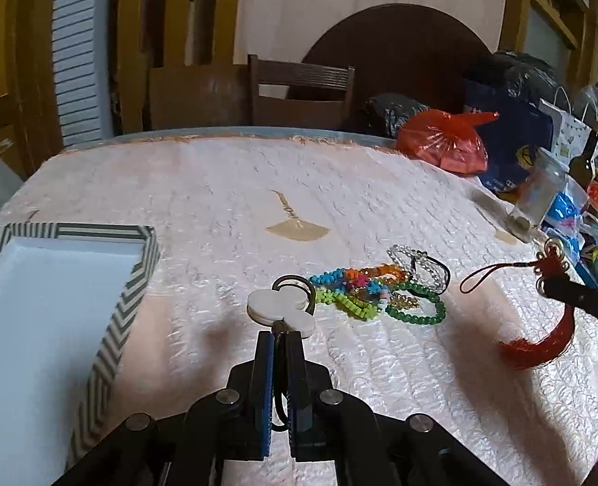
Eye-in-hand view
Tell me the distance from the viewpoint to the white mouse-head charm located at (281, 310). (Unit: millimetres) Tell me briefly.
Looks like 143 millimeters.
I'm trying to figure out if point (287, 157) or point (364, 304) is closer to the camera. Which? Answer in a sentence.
That's point (364, 304).
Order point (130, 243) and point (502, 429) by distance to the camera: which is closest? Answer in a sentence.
Point (502, 429) is closer.
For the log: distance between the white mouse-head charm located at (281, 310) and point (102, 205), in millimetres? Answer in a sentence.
I'd say 332 millimeters.
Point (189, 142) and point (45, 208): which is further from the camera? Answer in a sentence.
I'd go with point (189, 142).
